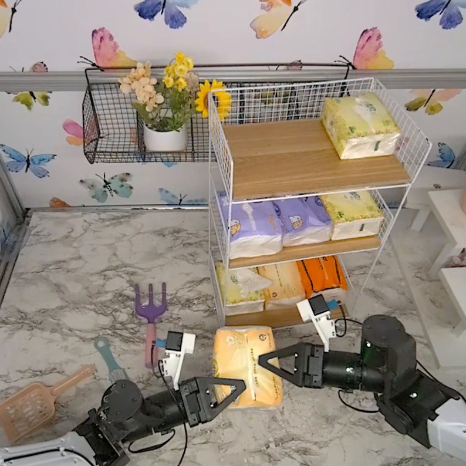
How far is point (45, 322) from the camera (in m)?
1.012
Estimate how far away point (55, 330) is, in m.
1.000
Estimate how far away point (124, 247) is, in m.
1.157
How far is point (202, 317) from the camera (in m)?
1.023
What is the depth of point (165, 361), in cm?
70.7
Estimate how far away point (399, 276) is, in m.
1.091
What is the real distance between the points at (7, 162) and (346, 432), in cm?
101.4
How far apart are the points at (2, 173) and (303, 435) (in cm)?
95.0
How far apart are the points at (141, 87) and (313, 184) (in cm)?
38.7
